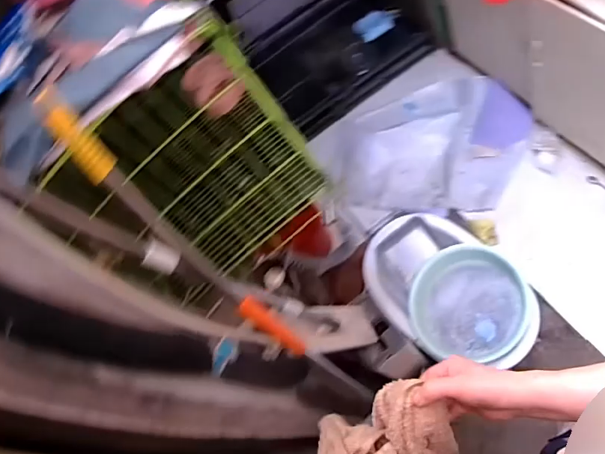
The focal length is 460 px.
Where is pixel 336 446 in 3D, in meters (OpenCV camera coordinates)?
(0.025, 0.242, 0.473)

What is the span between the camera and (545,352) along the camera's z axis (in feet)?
3.907

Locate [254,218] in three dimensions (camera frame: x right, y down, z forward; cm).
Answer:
(-10.2, -1.8, 97.2)

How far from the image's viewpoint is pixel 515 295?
122.7 centimetres

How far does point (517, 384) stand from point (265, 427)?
0.625m

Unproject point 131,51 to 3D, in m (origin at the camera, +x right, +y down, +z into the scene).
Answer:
(-0.274, -0.251, 0.632)

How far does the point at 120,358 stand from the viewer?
0.558 m

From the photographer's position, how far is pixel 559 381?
1.245 feet

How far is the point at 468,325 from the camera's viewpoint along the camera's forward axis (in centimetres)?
127.0

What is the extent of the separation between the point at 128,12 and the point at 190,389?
0.594 meters

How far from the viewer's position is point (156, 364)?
0.617m

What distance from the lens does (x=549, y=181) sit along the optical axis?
1.436m

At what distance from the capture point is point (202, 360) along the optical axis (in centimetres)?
71.9

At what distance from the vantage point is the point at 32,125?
2.033ft

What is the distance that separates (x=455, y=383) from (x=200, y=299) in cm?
61.4
